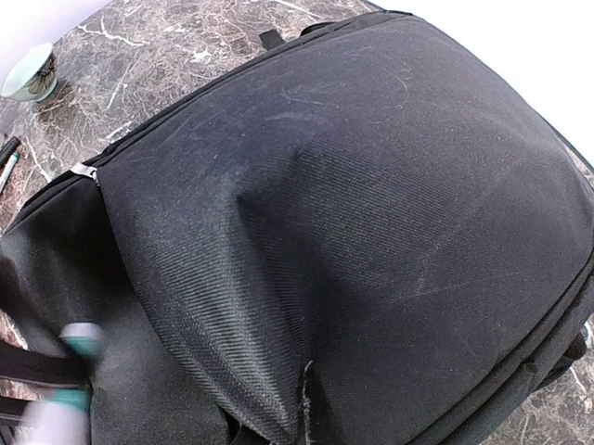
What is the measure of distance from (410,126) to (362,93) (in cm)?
3.1

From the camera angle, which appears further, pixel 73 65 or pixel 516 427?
pixel 73 65

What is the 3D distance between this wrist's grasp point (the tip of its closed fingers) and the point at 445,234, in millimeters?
99

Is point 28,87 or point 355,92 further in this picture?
point 28,87

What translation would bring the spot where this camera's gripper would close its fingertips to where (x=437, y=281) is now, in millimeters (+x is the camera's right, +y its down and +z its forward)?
(69, -24, 43)

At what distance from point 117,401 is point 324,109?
0.692ft

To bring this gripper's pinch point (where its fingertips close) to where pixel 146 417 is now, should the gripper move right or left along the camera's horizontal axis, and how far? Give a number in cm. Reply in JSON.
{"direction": "left", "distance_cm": 8.5}

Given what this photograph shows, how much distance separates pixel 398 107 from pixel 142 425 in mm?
232

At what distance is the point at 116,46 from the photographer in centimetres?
41.7

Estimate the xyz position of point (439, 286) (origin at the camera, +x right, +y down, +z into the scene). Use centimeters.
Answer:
(7.1, 3.0, 13.6)

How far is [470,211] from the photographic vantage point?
14.2cm

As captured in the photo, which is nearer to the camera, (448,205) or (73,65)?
(448,205)

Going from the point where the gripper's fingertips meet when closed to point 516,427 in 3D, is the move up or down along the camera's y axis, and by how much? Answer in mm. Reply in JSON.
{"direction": "down", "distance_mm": 123}

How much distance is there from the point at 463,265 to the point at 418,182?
4.7 centimetres

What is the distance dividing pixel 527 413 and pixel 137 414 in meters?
0.303

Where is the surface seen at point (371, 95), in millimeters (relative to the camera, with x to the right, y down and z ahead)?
(44, -68, 157)

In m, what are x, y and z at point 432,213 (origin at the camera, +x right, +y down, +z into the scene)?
(0.068, -0.004, 0.140)

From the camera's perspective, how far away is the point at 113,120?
348 millimetres

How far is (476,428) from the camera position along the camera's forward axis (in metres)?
0.128

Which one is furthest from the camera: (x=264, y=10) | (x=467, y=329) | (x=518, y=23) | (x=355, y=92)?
(x=264, y=10)

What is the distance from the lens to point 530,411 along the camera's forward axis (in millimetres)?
186

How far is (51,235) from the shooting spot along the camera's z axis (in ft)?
0.536

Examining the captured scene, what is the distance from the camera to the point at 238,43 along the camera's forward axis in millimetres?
371

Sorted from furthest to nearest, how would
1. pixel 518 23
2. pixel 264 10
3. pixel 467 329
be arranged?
pixel 264 10, pixel 518 23, pixel 467 329

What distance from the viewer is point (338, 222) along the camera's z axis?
5.38 inches

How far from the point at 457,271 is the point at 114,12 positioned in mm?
705

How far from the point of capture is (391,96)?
0.157 meters
